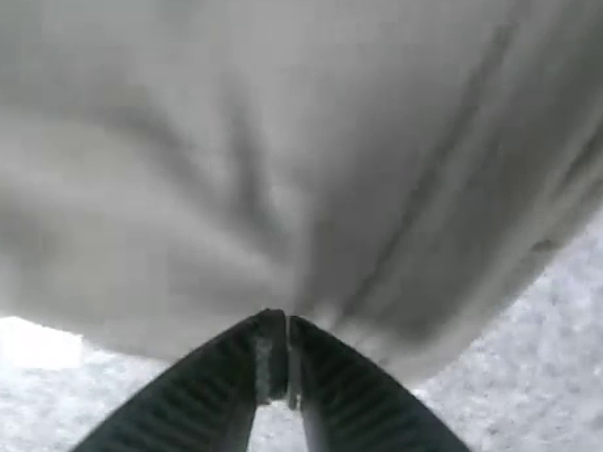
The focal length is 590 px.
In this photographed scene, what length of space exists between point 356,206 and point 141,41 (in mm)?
55

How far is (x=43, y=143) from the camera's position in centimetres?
13.3

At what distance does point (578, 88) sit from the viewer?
4.19 inches

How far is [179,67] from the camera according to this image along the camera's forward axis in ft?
0.39

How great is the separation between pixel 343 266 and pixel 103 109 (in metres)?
0.06

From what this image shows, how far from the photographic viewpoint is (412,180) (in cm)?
12.5

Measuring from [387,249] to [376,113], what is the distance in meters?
0.03

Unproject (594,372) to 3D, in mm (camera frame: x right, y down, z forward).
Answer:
(80, 40, 158)

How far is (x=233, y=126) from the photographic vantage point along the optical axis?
124 mm

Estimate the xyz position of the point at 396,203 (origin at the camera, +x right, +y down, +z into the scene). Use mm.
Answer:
(21, -5, 129)

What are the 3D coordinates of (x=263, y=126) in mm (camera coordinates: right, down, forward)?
(-8, -21, 123)

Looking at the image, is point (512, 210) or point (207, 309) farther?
point (207, 309)

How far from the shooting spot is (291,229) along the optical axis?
137 mm

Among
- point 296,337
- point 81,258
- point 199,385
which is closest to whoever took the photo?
point 199,385

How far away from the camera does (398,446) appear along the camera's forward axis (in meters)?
0.09

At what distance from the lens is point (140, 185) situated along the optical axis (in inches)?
5.36

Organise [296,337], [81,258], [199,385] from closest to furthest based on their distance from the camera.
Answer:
1. [199,385]
2. [296,337]
3. [81,258]

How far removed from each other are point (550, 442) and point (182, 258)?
12.5 cm

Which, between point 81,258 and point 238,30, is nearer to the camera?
point 238,30

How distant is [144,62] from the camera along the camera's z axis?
11.9cm

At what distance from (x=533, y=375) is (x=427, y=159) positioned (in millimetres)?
79

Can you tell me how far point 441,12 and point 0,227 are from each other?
0.373 ft

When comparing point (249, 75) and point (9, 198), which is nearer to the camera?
point (249, 75)
